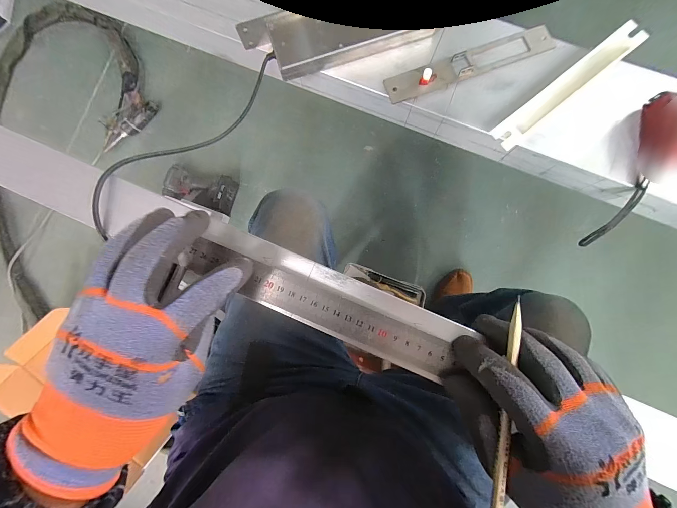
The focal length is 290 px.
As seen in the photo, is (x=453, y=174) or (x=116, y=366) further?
(x=453, y=174)

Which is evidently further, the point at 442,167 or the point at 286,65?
the point at 442,167

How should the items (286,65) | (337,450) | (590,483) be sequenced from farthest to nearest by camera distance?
(286,65) → (337,450) → (590,483)

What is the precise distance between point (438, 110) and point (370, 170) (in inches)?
24.72

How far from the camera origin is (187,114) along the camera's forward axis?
101.5 centimetres

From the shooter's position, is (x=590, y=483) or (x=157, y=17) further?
(x=157, y=17)

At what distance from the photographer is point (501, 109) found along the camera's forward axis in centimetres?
36.1

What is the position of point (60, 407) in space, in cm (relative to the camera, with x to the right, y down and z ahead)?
(-15.8, 8.7, 16.8)

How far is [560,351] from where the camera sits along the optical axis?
217mm

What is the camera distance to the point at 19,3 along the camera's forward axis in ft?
3.312

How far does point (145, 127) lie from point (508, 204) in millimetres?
1220

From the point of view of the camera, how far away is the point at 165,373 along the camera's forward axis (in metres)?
0.183

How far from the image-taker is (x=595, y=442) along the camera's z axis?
0.171 metres

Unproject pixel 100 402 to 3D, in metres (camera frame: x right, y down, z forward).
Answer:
(-0.134, 0.083, 0.165)

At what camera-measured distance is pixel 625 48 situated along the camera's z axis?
1.129ft

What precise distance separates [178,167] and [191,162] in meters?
0.090

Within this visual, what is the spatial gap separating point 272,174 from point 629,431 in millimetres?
978

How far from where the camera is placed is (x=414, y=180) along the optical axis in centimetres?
95.2

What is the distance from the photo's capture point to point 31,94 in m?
0.991

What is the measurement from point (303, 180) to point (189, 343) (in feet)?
2.781

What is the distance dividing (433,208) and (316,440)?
819 millimetres

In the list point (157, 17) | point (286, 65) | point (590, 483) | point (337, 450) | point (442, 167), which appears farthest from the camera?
point (442, 167)

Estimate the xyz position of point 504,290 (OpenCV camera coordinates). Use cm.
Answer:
(27.1, 6.0, 48.1)
